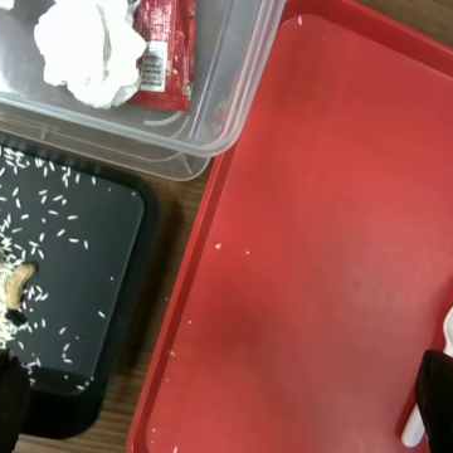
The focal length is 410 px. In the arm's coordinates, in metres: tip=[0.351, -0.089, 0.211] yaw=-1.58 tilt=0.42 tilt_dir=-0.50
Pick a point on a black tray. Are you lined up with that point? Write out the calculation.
Black tray: pixel (91, 278)
Where the gripper would land: (160, 246)
Error right in the picture ≈ -0.051 m
Error up in the picture ≈ -0.022 m
Picture right, in the arm's axes = (cos(yaw), sin(yaw)) = (cos(-1.58), sin(-1.58)) = (-0.009, -1.000)
Picture up, in the arm's axes = (-sin(yaw), cos(yaw)) = (1.000, -0.009)
Move = error right × picture right + error up × picture up = -0.051 × (-0.009, -1.000) + (-0.022) × (1.000, -0.009) = (-0.022, 0.051) m
Target = tip + move = (0.351, -0.089) + (-0.022, 0.051) = (0.329, -0.038) m
Distance to move = √((-0.022)² + 0.051²) = 0.056 m
Lined up (within 0.02 m)? 0.056 ≥ 0.02, so no
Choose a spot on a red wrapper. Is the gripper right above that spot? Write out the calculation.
Red wrapper: pixel (161, 83)
Where the gripper would land: (160, 246)
Error right in the picture ≈ 0.000 m
Error up in the picture ≈ 0.117 m
Picture right, in the arm's axes = (cos(yaw), sin(yaw)) = (cos(-1.58), sin(-1.58)) = (-0.009, -1.000)
Picture up, in the arm's axes = (-sin(yaw), cos(yaw)) = (1.000, -0.009)
Move = error right × picture right + error up × picture up = 0.000 × (-0.009, -1.000) + 0.117 × (1.000, -0.009) = (0.117, -0.001) m
Target = tip + move = (0.351, -0.089) + (0.117, -0.001) = (0.468, -0.090) m
Distance to move = √(0.117² + (-0.001)²) = 0.117 m
Lined up (within 0.02 m)? 0.117 ≥ 0.02, so no
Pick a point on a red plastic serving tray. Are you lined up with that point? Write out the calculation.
Red plastic serving tray: pixel (385, 180)
Where the gripper would land: (160, 246)
Error right in the picture ≈ 0.189 m
Error up in the picture ≈ 0.054 m
Picture right, in the arm's axes = (cos(yaw), sin(yaw)) = (cos(-1.58), sin(-1.58)) = (-0.009, -1.000)
Picture up, in the arm's axes = (-sin(yaw), cos(yaw)) = (1.000, -0.009)
Move = error right × picture right + error up × picture up = 0.189 × (-0.009, -1.000) + 0.054 × (1.000, -0.009) = (0.052, -0.189) m
Target = tip + move = (0.351, -0.089) + (0.052, -0.189) = (0.403, -0.278) m
Distance to move = √(0.052² + (-0.189)²) = 0.196 m
Lined up (within 0.02 m)? 0.196 ≥ 0.02, so no
